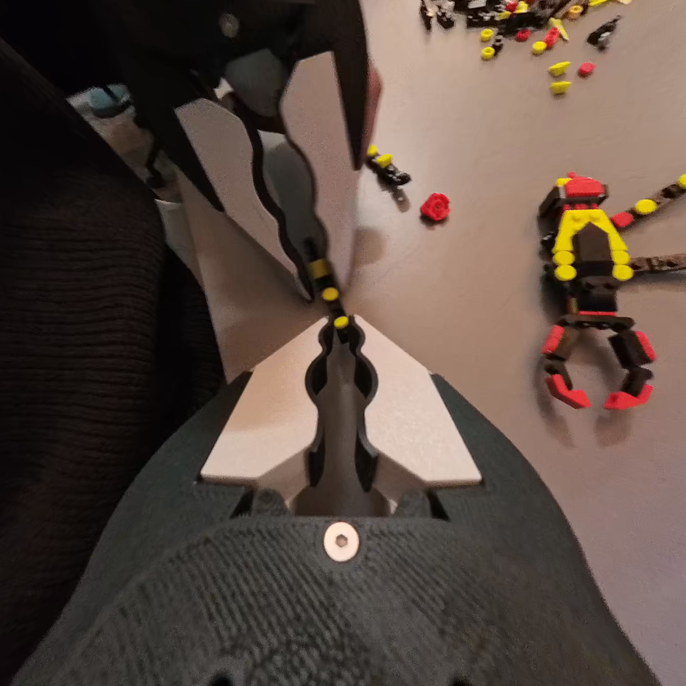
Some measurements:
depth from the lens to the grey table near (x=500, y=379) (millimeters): 152
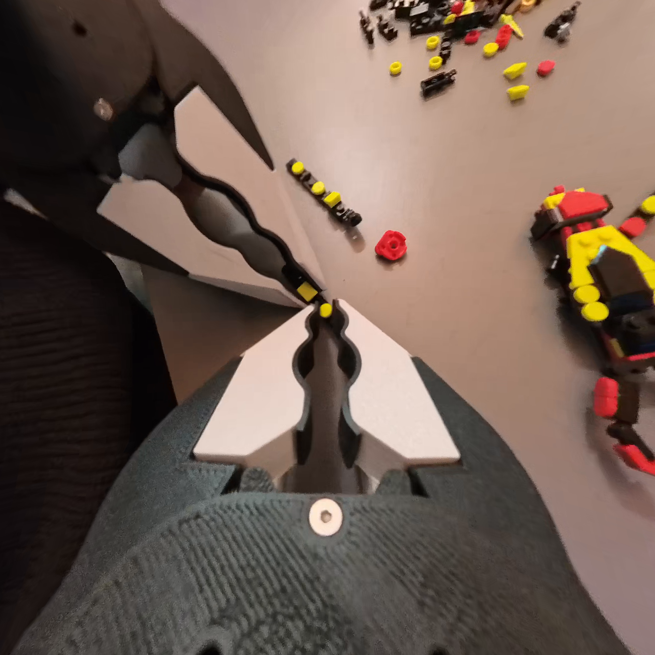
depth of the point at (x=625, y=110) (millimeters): 153
